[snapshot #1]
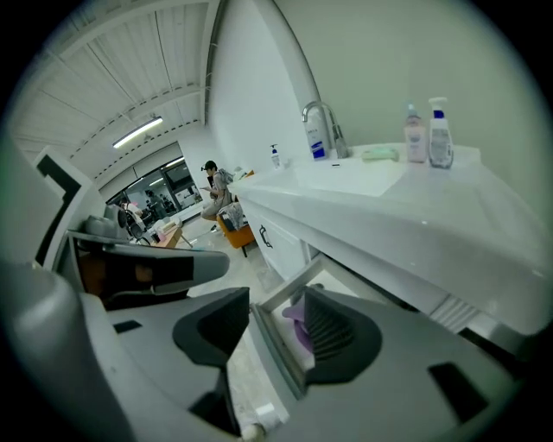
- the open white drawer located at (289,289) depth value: 32 centimeters
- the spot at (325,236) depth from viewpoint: 22 centimeters
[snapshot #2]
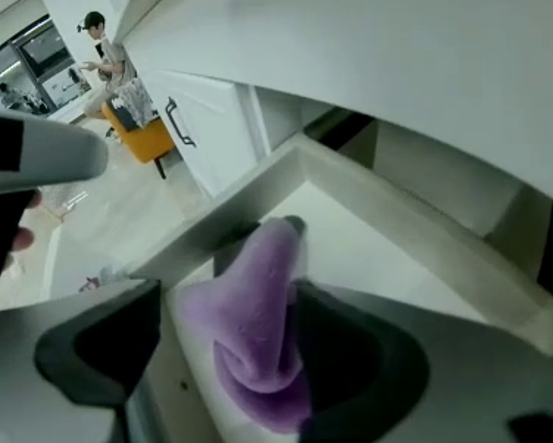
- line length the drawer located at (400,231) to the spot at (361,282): 5 centimeters
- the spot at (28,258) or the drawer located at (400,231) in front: the drawer located at (400,231)
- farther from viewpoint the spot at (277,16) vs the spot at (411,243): the spot at (411,243)
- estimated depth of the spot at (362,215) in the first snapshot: 10 centimeters
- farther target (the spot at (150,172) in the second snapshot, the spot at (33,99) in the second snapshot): the spot at (33,99) in the second snapshot
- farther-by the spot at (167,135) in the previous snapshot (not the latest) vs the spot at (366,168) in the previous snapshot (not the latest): 246 centimeters
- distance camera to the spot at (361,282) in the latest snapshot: 19 centimeters
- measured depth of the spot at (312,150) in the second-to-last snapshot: 58 centimeters
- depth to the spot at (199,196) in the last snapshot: 102 centimeters
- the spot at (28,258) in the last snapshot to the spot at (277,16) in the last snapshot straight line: 213 centimeters
